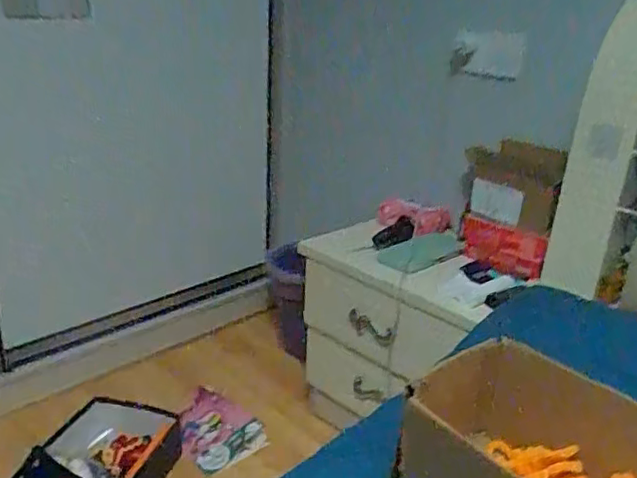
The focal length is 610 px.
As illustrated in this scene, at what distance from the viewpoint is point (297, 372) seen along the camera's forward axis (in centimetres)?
145.8

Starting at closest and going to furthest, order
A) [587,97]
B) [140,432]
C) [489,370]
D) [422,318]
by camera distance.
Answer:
[489,370], [587,97], [422,318], [140,432]

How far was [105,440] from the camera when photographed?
4.457 feet

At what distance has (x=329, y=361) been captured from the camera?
4.593 feet

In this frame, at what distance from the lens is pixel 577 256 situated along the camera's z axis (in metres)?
1.183

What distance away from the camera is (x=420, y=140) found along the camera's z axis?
1.124 meters

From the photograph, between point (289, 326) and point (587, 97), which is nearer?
point (587, 97)

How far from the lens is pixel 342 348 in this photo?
4.507 feet

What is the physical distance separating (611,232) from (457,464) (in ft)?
1.955

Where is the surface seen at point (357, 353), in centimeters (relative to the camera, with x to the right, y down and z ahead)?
(8.6, 25.2, 135.0)

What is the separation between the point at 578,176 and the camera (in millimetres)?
1111

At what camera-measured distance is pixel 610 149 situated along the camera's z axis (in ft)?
3.432

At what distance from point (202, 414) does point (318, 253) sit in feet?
1.637

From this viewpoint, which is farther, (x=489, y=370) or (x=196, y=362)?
(x=196, y=362)

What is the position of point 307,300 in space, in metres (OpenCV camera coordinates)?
(-0.024, 0.137, 1.373)

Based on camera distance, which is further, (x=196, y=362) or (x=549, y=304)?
(x=196, y=362)

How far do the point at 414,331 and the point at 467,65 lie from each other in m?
0.544

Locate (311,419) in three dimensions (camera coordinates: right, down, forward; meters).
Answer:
(-0.016, 0.425, 1.448)

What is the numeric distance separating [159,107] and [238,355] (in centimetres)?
123.5

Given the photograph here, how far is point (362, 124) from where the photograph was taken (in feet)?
2.269

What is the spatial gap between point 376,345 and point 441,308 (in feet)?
0.597

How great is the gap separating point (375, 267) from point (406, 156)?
0.326 m

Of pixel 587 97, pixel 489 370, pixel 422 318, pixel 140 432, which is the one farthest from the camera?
pixel 140 432
